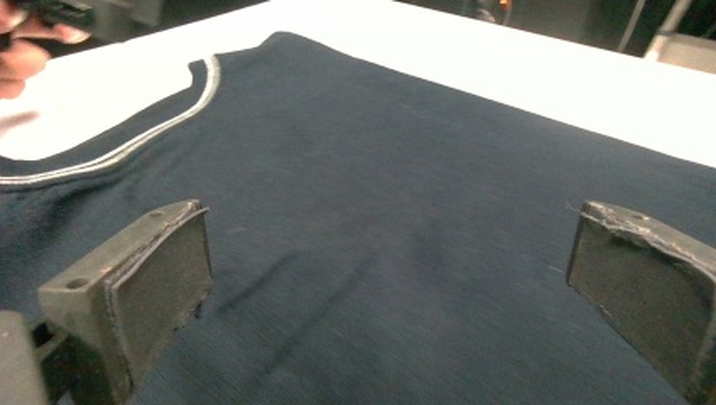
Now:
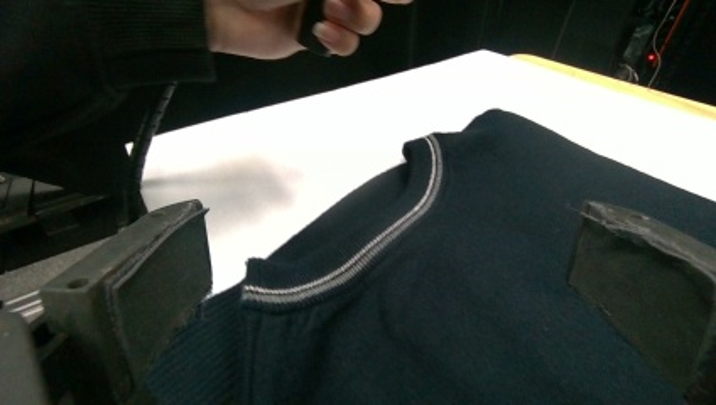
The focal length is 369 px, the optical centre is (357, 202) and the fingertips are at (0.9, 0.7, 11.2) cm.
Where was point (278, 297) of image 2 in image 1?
[10, 181]
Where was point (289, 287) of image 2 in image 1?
[28, 175]
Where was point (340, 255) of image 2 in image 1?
[94, 151]
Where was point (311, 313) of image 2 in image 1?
[47, 190]
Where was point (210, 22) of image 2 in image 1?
out of view
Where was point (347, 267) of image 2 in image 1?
[101, 160]
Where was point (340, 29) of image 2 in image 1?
out of view
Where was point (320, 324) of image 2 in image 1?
[55, 197]
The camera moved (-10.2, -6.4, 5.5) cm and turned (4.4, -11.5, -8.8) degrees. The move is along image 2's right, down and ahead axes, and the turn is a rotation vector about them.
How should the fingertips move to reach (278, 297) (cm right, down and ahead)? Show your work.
In image 1: (10, 181)
Lens distortion: small
Without the rotation = (10, 181) rotated by (-4.4, 11.5, 8.8) degrees = (134, 170)
Parallax in x = 134 - 278 = -144 px
Pixels from centre = 134 - 357 = -223 px
Depth = (focal length × move right - pixels from centre × move ahead) / parallax = (369 × (-10.2) - (-223) × 5.5) / (-144) = (-3763.8 - (-1226.5)) / (-144) = -2537.3 / (-144) = 17.6 cm
Right of the camera = (x - centre x) × depth / focal length = (278 - 357) × 17.6 / 369 = -3.8 cm
Down from the camera = (y - centre y) × depth / focal length = (297 - 202) × 17.6 / 369 = 4.5 cm
From the fingertips = (right, down, depth) - fingertips = (-3.8, 4.5, 17.6) - (0.9, 0.7, 11.2) = (-4.7, 3.8, 6.4) cm
Is that point where the fingertips would close? no
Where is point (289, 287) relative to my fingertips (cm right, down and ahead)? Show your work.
In image 1: (28, 175)
Lens distortion: small
Without the rotation = (28, 175) rotated by (-4.4, 11.5, 8.8) degrees = (148, 167)
Parallax in x = 148 - 289 = -141 px
Pixels from centre = 148 - 357 = -209 px
Depth = (focal length × move right - pixels from centre × move ahead) / parallax = (369 × (-10.2) - (-209) × 5.5) / (-141) = (-3763.8 - (-1149.5)) / (-141) = -2614.3 / (-141) = 18.5 cm
Right of the camera = (x - centre x) × depth / focal length = (289 - 357) × 18.5 / 369 = -3.4 cm
Down from the camera = (y - centre y) × depth / focal length = (287 - 202) × 18.5 / 369 = 4.3 cm
From the fingertips = (right, down, depth) - fingertips = (-3.4, 4.3, 18.5) - (0.9, 0.7, 11.2) = (-4.3, 3.6, 7.3) cm
Is that point where the fingertips would close? no
